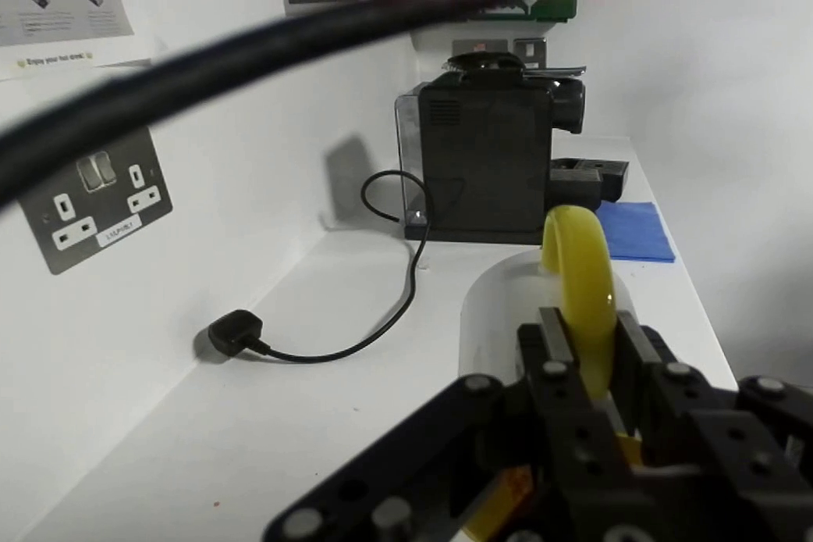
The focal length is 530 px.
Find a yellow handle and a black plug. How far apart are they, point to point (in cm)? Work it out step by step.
Yellow handle: pixel (576, 252), depth ≈ 16.2 cm
Black plug: pixel (236, 329), depth ≈ 57.4 cm
Difference across the image ≈ 29.7 cm
Depth difference = 57.4 - 16.2 = 41.2 cm
Straight-line distance = sqrt(difference across the image^2 + depth difference^2) = sqrt(29.7^2 + 41.2^2) = 50.8 cm
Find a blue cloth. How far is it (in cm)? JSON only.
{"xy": [631, 221], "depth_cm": 91.8}
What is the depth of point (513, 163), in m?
0.80
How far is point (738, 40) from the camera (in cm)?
126.5
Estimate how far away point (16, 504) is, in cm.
39.4
